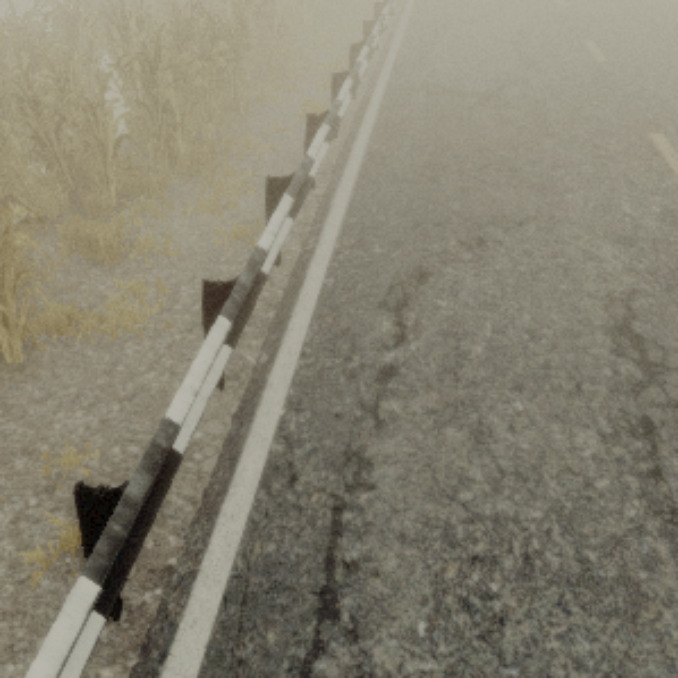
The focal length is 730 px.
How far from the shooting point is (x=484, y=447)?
4.74m

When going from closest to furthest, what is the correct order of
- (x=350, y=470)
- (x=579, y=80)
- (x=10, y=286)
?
(x=350, y=470)
(x=10, y=286)
(x=579, y=80)

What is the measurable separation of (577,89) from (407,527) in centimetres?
961

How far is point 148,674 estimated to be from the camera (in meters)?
3.40

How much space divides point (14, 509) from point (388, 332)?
3039 mm

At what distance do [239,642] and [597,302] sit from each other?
411cm

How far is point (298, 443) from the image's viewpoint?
472cm

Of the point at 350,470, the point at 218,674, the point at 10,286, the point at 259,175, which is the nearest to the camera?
the point at 218,674

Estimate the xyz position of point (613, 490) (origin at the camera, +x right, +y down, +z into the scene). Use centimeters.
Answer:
(149, 84, 449)

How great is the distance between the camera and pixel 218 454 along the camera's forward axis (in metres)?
4.75

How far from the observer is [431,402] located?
16.8ft

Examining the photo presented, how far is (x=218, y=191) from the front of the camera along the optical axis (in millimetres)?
8267

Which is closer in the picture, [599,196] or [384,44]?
[599,196]

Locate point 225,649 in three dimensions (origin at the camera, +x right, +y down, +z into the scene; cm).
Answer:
(-56, 147, 349)

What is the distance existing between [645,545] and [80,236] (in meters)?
5.30

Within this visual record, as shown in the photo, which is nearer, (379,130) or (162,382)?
(162,382)

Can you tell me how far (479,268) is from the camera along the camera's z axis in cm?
674

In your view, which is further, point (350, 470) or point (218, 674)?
point (350, 470)

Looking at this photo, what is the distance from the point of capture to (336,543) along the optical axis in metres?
4.06

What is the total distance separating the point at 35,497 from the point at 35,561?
50 cm

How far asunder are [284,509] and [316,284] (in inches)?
106

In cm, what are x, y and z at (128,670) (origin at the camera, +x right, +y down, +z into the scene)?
(-103, 159, 347)

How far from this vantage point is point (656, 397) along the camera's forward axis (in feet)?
17.2
